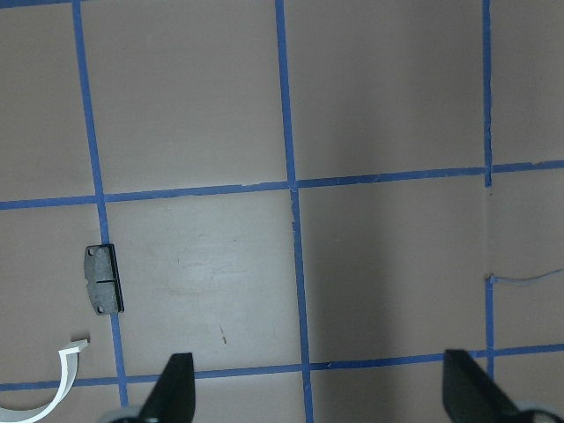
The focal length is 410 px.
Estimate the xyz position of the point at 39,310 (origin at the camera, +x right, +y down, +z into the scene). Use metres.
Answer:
(-0.312, 0.124, 0.519)

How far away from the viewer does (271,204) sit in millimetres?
506

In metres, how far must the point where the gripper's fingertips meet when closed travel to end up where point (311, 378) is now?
0.406

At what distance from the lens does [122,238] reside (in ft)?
1.672

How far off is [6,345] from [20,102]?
308 mm

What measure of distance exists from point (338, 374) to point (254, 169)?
286mm

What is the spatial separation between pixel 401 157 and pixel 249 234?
0.689 ft

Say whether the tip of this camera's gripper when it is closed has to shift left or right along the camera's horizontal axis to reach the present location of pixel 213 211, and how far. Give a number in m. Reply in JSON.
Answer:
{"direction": "left", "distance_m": 0.100}

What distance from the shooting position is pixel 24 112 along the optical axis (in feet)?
1.611

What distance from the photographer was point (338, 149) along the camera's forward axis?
0.500 meters

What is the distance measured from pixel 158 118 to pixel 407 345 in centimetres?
42.4

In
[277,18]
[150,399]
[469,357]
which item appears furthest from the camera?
[277,18]

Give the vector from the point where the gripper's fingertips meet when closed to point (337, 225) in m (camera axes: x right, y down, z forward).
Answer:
(0.053, -0.042, 0.350)

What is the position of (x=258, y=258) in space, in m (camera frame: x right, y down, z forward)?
(-0.032, 0.057, 0.514)

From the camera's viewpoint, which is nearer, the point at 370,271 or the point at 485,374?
the point at 485,374

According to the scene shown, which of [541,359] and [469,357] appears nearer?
[469,357]

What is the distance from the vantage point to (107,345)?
1.724ft

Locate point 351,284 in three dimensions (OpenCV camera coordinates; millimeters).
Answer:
(85, 90, 519)

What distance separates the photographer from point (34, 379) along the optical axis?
53.0 centimetres

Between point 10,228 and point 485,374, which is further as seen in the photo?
point 10,228

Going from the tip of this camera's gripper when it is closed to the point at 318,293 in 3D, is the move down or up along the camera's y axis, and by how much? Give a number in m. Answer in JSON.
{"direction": "down", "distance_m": 0.044}

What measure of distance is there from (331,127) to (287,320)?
0.249 m

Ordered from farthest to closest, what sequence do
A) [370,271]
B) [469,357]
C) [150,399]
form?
[370,271], [469,357], [150,399]

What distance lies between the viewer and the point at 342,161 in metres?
0.501

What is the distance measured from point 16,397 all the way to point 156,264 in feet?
0.855

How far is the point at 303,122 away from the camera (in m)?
0.495

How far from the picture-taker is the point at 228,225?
20.04 inches
